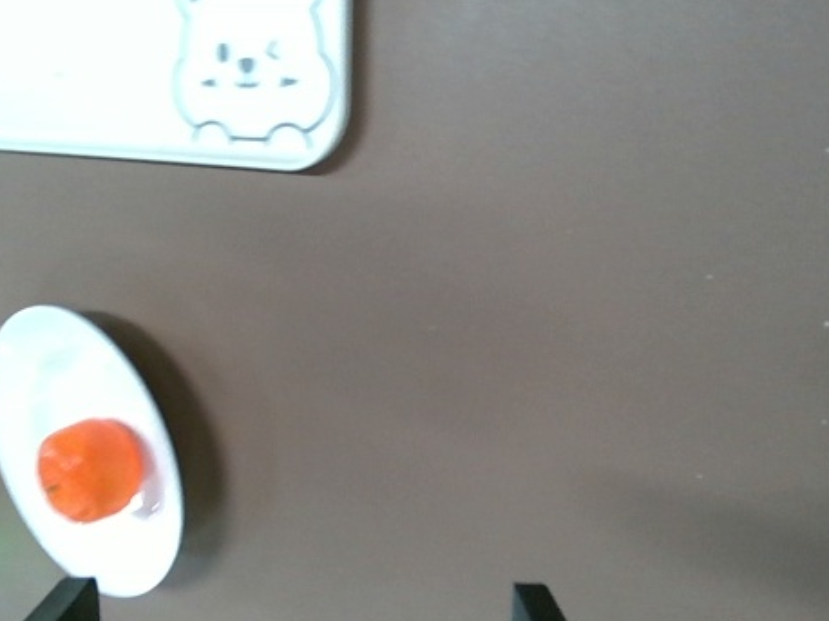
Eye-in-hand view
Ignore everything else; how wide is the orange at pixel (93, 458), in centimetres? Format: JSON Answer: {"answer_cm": 7.1}
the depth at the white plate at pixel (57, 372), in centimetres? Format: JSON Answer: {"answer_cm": 53.4}
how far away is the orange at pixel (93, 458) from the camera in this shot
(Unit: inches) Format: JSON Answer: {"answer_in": 18.7}
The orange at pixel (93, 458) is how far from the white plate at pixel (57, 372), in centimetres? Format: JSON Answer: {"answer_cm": 9.6}
